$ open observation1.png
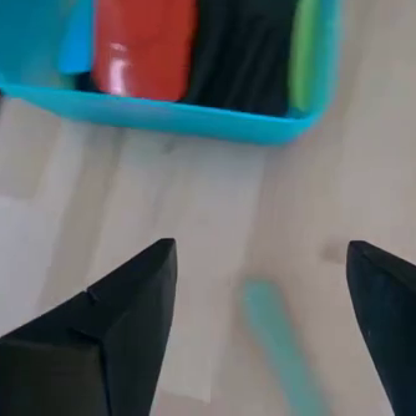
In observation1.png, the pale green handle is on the right.
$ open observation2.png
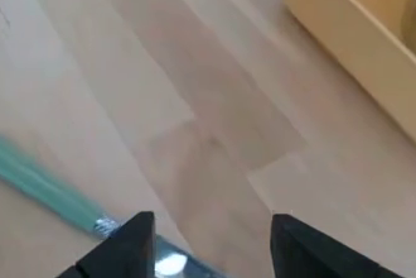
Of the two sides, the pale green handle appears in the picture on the left.
